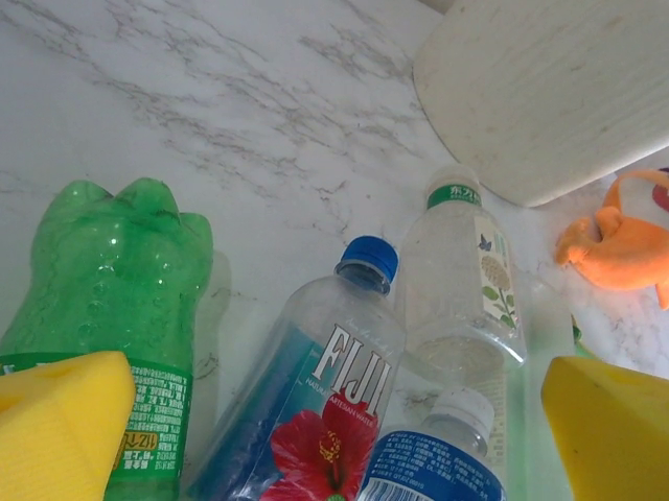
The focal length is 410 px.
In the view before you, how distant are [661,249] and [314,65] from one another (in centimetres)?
38.6

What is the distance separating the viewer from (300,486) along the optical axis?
0.135 metres

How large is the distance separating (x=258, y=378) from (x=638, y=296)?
0.504m

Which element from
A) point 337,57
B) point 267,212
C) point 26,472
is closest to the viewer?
point 26,472

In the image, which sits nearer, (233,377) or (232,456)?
(232,456)

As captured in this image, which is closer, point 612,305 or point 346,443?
point 346,443

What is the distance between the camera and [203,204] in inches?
8.76

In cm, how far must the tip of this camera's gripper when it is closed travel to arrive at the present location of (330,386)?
6.7

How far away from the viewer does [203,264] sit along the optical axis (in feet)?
0.521

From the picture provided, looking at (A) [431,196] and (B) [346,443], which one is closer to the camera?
(B) [346,443]

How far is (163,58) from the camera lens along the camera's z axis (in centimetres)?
25.1

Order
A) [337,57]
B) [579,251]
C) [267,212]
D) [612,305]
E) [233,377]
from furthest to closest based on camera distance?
[612,305], [579,251], [337,57], [267,212], [233,377]

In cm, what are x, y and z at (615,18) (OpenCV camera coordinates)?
(18.4, -15.1, 26.5)

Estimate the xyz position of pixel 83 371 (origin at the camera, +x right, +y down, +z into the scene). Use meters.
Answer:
(-0.050, 0.025, 0.081)

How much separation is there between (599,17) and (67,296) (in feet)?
1.117

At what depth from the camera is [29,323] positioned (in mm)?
115

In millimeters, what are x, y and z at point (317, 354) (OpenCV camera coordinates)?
(-6, 41, 160)

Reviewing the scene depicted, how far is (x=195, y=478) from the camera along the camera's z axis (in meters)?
0.138

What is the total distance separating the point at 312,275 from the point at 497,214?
0.737 ft

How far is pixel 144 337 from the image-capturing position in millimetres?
129

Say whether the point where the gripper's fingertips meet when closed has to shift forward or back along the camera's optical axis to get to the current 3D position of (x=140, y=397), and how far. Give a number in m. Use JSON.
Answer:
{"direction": "forward", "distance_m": 0.024}

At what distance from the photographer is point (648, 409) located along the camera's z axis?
6.8cm

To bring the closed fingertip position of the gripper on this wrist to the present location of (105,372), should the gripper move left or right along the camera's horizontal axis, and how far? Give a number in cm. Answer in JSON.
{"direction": "left", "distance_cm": 4.9}

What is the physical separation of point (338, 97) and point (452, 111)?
11.2cm

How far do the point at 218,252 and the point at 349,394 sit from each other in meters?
0.103

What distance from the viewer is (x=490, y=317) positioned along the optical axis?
20.8 centimetres

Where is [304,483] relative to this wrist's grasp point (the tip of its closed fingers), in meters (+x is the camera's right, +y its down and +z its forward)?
(-0.011, 0.049, 0.041)
